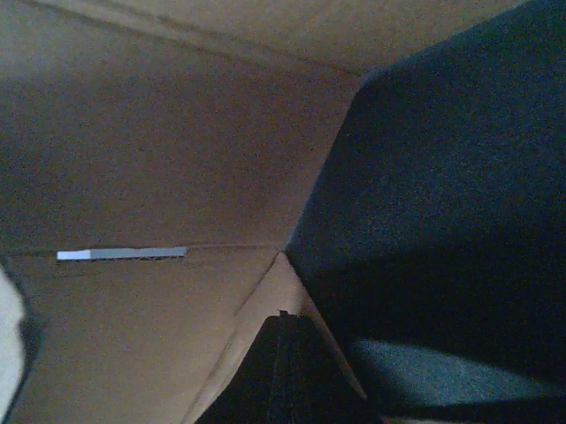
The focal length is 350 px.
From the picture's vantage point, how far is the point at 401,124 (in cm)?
7.4

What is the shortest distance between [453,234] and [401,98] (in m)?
0.031

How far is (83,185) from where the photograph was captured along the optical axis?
74mm

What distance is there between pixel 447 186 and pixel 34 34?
76 millimetres

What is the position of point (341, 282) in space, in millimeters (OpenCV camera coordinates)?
(16, 18, 89)

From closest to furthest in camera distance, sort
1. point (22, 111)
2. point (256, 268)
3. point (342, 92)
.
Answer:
point (22, 111)
point (342, 92)
point (256, 268)

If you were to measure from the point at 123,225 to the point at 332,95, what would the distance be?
64 millimetres

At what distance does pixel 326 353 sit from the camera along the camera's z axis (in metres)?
0.073

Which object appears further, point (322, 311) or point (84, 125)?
point (322, 311)

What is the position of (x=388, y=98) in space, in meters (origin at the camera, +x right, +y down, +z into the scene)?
(0.024, -0.025, 0.076)

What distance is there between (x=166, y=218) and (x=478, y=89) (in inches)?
3.01

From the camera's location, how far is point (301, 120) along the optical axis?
85 millimetres

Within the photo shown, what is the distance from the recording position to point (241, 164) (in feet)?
0.286

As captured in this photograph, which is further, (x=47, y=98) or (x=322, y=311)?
(x=322, y=311)

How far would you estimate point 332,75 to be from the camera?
0.080 m

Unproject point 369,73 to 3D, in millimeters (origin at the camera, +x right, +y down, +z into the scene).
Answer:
(21, -33, 81)

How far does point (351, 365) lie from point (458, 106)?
2.55 inches

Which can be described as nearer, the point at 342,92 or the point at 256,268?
the point at 342,92

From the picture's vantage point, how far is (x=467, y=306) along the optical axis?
0.063 meters

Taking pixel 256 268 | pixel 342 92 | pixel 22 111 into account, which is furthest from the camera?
pixel 256 268

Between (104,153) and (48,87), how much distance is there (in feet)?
0.051

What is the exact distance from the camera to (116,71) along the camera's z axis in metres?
0.063

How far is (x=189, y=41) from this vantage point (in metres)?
0.065
